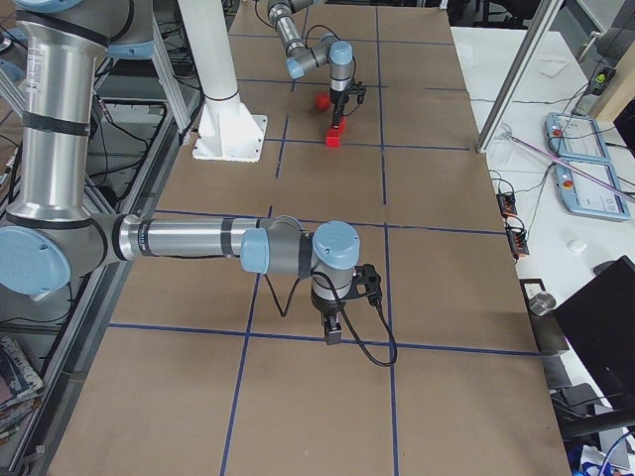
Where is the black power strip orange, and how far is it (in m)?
(506, 201), 1.387 m
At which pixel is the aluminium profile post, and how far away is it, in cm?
(544, 15), 101.9 cm
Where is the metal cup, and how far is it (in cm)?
(540, 304), 108.5 cm
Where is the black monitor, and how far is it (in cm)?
(596, 321), 86.1 cm
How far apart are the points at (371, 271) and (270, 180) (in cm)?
73.6
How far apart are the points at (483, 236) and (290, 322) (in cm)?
69.4
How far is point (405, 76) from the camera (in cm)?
174.4
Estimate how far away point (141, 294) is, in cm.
109.3
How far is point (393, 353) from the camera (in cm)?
99.6
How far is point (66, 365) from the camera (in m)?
1.77
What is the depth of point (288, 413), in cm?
91.0
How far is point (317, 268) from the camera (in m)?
0.59
